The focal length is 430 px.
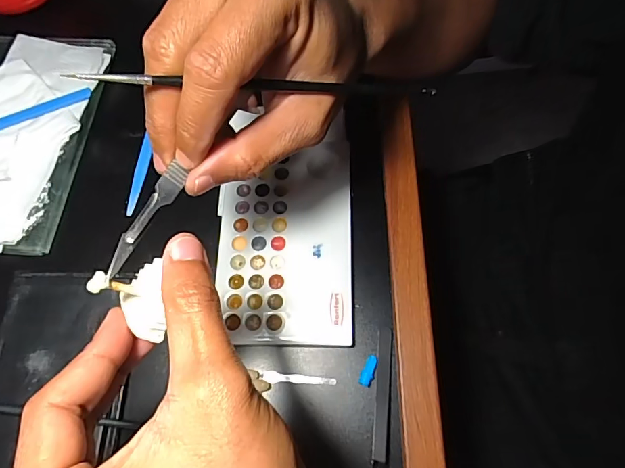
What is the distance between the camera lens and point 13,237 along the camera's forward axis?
12.19 inches

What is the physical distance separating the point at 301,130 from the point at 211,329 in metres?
0.10

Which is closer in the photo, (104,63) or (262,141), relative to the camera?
(262,141)

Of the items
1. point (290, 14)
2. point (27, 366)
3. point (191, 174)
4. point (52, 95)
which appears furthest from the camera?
point (52, 95)

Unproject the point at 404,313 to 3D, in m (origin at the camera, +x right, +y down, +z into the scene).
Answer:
(0.061, 0.053, 0.282)

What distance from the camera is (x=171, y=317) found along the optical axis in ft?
0.51

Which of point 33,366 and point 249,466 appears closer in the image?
point 249,466

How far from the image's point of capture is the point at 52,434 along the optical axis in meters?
0.14

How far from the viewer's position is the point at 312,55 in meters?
0.18

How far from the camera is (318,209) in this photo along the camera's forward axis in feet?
1.01

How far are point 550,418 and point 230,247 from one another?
1.206 ft

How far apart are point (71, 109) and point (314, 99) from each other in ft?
0.84

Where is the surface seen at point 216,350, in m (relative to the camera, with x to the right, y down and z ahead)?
(-0.034, 0.041, 0.148)

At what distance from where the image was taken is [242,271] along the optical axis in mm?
293

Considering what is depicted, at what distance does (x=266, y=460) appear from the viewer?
0.457 feet

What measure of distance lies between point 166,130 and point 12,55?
0.29 m

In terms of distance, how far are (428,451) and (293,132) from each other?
20.2cm

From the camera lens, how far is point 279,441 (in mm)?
147

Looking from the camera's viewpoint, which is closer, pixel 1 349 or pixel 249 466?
pixel 249 466

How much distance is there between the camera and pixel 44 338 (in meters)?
0.28

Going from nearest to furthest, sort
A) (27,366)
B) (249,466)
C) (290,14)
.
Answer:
(249,466)
(290,14)
(27,366)

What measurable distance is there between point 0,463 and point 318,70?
29.0 centimetres

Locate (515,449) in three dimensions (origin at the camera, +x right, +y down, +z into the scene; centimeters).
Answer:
(21.6, 23.0, 45.4)
